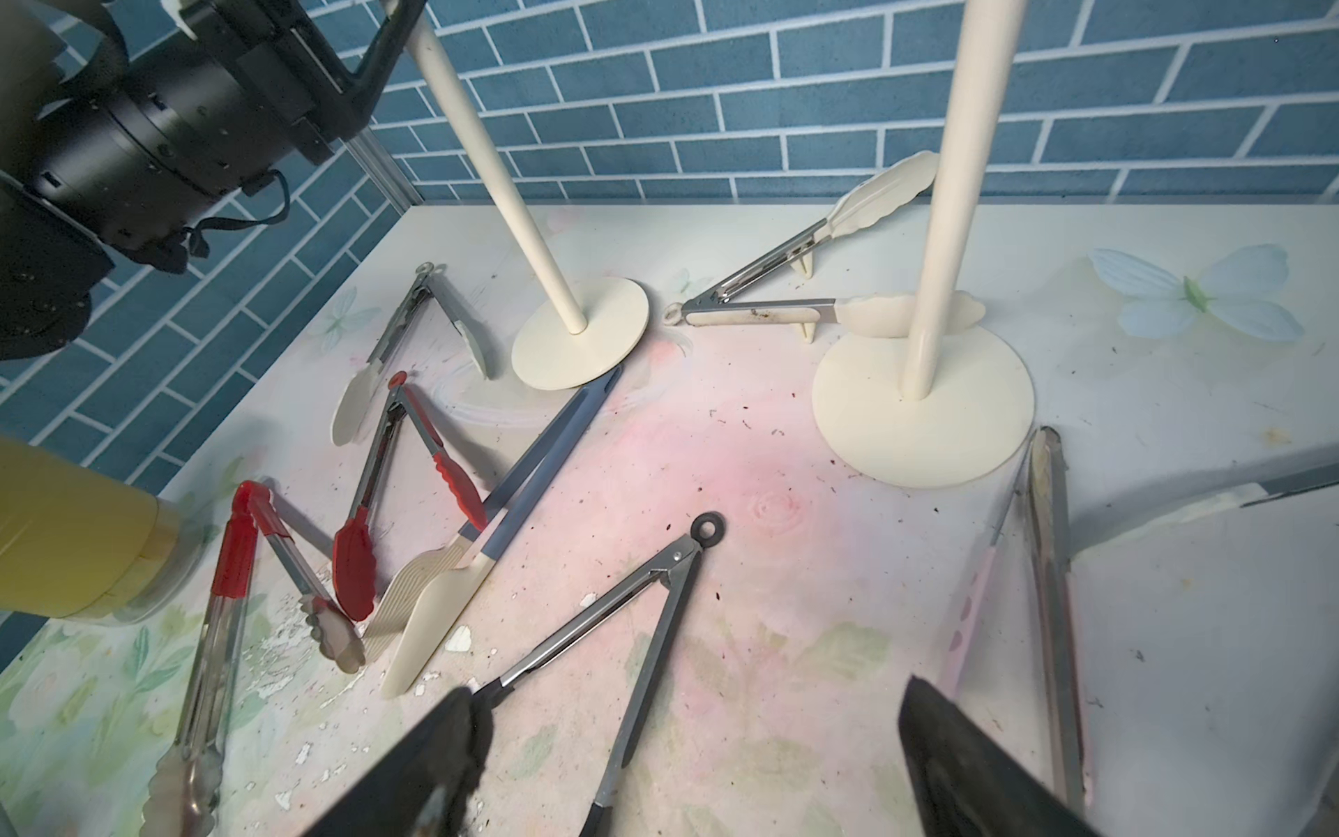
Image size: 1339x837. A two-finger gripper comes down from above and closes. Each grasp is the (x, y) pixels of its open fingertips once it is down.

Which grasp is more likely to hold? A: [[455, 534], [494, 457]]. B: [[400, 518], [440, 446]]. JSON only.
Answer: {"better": "A", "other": "misses"}

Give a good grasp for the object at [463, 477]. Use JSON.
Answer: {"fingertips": [[449, 514], [498, 473]]}

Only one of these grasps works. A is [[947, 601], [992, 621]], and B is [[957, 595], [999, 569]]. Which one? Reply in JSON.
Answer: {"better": "A", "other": "too_narrow"}

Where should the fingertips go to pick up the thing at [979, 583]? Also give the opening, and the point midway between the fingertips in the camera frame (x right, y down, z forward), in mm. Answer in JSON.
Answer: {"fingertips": [[951, 569], [1006, 595]], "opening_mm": 28, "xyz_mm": [172, 79, 268]}

